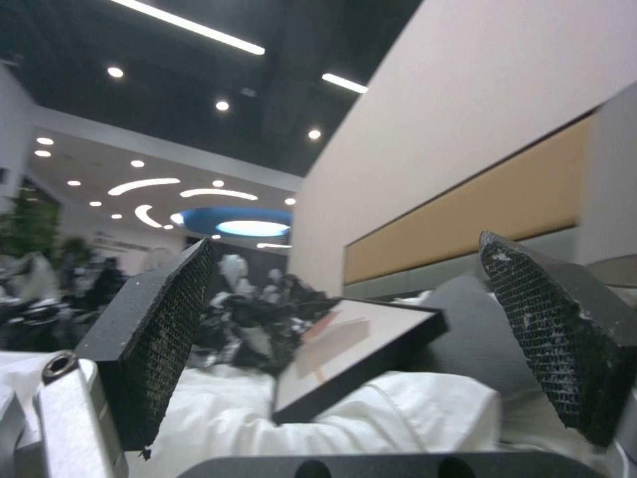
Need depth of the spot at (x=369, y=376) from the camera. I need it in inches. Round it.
21 inches

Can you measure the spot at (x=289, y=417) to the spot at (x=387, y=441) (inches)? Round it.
6 inches

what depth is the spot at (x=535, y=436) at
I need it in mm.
596 millimetres

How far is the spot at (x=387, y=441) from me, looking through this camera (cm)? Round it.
42 centimetres

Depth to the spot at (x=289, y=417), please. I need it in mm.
507 millimetres

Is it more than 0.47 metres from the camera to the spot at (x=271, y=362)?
Yes

